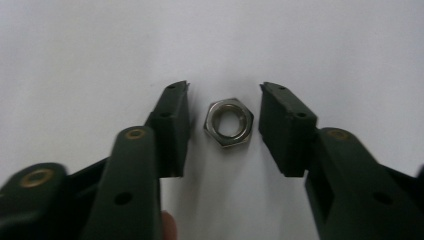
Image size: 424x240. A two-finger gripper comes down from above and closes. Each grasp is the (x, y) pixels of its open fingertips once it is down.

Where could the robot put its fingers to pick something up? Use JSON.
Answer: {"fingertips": [[206, 81], [247, 164]]}

